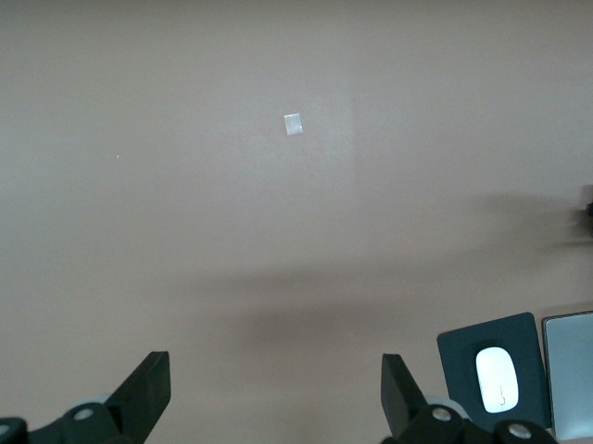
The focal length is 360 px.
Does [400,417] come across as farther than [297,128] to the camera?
No

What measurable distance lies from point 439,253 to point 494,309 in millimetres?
131

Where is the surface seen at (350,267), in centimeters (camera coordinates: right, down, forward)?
(8.2, 6.7, 57.5)

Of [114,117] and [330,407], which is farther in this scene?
[330,407]

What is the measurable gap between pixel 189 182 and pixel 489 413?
623 millimetres

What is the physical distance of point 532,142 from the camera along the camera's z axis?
55.4cm

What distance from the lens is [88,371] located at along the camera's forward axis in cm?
59.5

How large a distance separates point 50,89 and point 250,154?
0.325 metres

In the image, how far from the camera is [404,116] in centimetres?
55.2

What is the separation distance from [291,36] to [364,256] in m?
0.357

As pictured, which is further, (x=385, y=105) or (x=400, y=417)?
(x=385, y=105)

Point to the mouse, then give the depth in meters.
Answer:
(497, 378), 0.572 meters

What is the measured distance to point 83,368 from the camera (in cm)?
59.5

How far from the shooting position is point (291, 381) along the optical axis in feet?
1.949

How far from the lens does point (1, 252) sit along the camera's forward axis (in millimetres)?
576

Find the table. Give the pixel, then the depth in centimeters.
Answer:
(272, 371), 59.3 centimeters

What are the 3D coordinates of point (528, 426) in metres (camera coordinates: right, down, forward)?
(0.061, 0.054, 0.095)

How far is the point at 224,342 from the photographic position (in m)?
0.588

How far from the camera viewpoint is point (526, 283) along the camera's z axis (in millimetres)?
575
